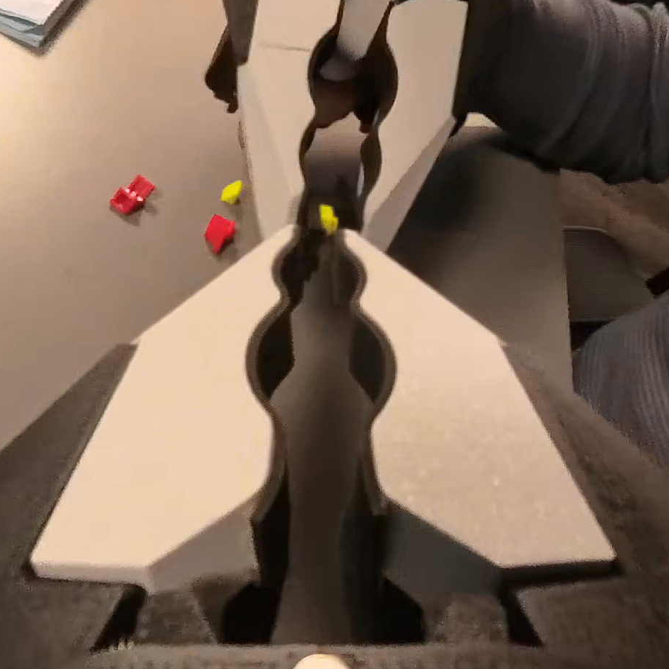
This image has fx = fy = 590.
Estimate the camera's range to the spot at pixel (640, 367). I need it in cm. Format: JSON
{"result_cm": 31.8}
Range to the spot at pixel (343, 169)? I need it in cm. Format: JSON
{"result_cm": 29.9}
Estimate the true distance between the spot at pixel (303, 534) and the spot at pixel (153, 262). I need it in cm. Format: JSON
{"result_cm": 11.4}
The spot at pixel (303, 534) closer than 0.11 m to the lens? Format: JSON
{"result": false}
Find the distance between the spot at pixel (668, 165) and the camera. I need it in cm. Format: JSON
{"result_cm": 38.6}
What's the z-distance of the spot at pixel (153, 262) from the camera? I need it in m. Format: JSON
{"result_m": 0.224}
